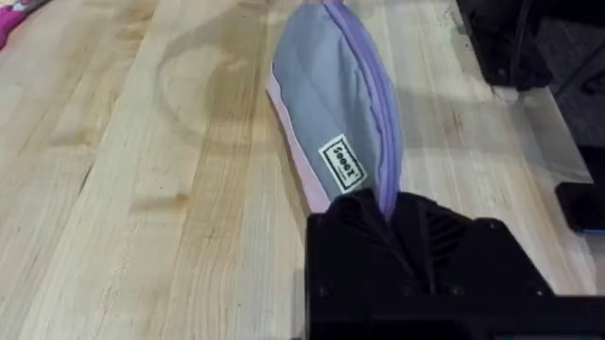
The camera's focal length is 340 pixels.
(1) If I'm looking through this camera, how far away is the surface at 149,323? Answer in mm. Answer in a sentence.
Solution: I'd estimate 235 millimetres.
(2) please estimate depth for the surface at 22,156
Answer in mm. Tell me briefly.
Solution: 301 millimetres or so.
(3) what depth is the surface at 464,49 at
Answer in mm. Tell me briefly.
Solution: 403 millimetres from the camera.
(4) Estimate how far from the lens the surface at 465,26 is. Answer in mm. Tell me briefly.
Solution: Depth: 424 millimetres.
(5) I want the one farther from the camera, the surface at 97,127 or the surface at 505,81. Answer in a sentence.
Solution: The surface at 505,81 is farther.
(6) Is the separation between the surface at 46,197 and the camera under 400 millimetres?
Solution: Yep.
